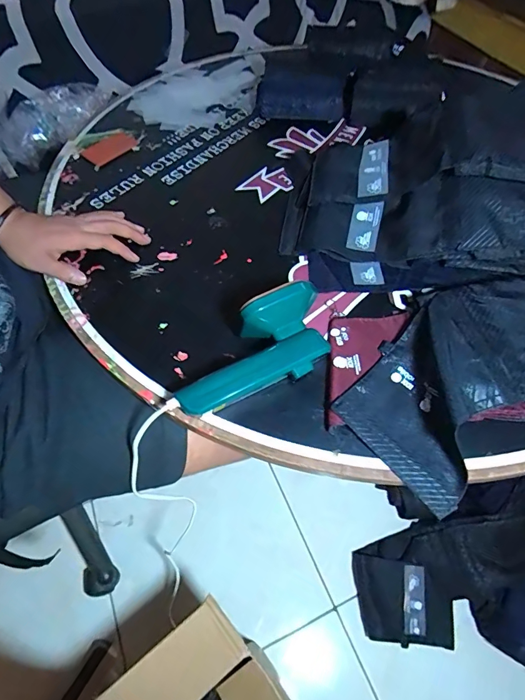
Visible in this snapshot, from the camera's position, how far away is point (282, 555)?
2.665ft

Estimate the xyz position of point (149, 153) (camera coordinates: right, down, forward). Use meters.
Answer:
(-0.194, -0.335, 0.676)

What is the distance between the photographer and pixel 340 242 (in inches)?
21.01

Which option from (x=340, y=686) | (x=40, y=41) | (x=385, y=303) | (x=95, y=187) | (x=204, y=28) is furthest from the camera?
(x=204, y=28)

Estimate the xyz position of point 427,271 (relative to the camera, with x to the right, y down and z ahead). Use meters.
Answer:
(0.212, -0.101, 0.509)

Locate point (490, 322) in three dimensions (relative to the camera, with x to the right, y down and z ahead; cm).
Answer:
(24.1, -2.9, 41.7)

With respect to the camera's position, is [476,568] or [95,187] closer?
[95,187]

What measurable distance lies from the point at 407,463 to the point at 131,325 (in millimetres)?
342

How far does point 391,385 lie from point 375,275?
0.529ft

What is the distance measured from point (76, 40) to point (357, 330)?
4.251ft

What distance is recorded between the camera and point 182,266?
52.9 cm

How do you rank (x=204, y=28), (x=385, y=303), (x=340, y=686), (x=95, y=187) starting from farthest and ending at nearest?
(x=204, y=28)
(x=340, y=686)
(x=95, y=187)
(x=385, y=303)

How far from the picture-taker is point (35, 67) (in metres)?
1.120

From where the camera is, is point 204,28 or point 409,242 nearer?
point 409,242

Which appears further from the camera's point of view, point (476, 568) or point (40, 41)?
point (40, 41)

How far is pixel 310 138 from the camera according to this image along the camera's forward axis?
69.9 centimetres

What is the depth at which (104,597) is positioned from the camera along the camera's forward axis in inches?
30.65

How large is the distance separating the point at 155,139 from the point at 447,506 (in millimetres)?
715

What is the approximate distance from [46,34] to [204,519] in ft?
4.563

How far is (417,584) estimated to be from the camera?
0.769 meters

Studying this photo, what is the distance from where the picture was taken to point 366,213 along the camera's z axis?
546 millimetres

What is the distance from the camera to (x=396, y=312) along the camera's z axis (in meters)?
0.479

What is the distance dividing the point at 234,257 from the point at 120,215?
0.180m
